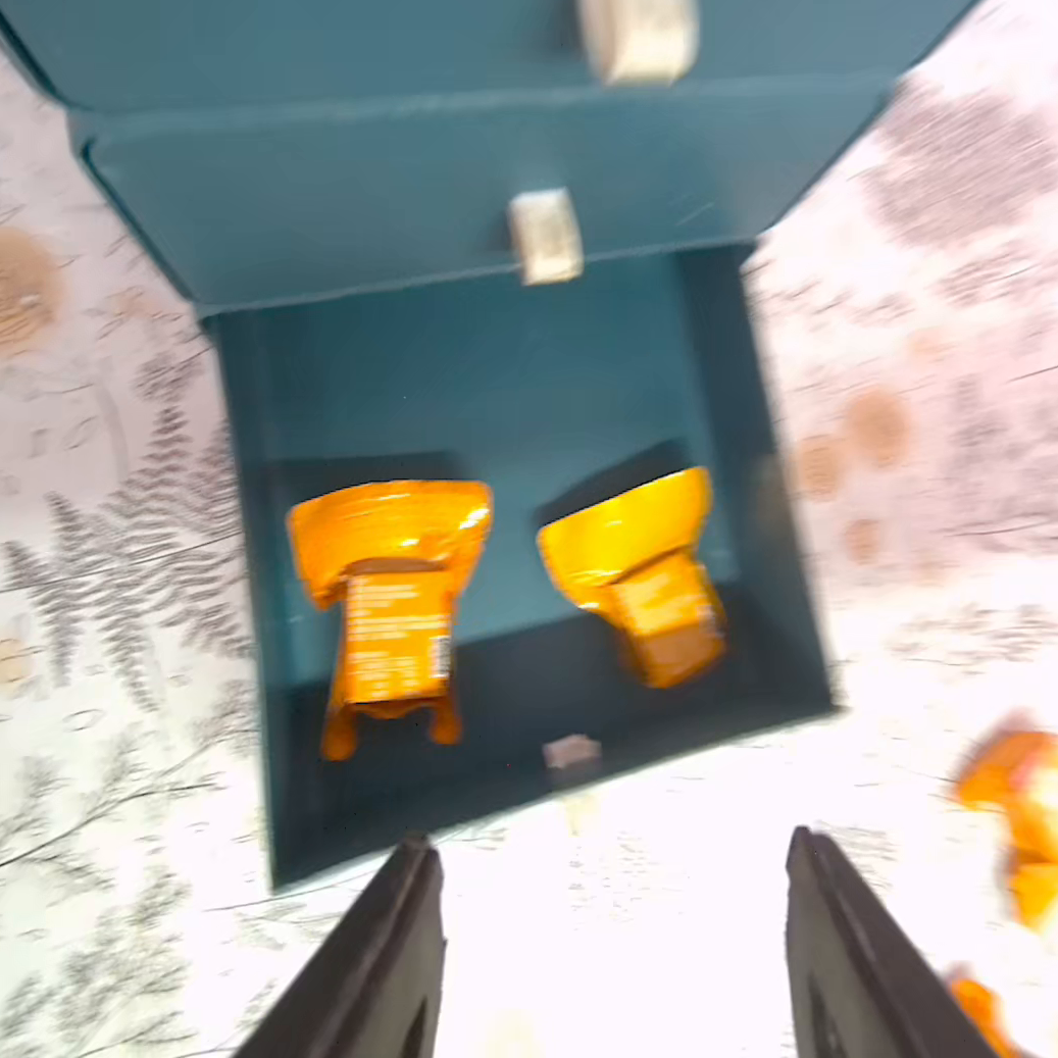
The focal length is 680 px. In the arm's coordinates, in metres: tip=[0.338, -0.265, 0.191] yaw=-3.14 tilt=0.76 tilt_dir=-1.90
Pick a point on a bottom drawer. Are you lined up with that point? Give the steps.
Bottom drawer: at (558, 392)
Where the gripper would land if it went straight down: (490, 724)
Gap right in the picture ~ 0.021 m
Gap up in the picture ~ 0.123 m
Picture right, in the arm's axes = (cos(yaw), sin(yaw)) = (cos(-3.14), sin(-3.14)) = (-1.000, -0.002)
Picture up, in the arm's axes = (-sin(yaw), cos(yaw)) = (0.002, -1.000)
Move = gap right * picture right + gap up * picture up = 0.021 * (-1.000, -0.002) + 0.123 * (0.002, -1.000) = (-0.021, -0.123) m
New position = tip + move = (0.338, -0.265) + (-0.021, -0.123) = (0.317, -0.388) m
Distance to move = sqrt((-0.021)**2 + (-0.123)**2) = 0.125 m
Lined up (within 0.02 m)? 0.125 >= 0.02, so no
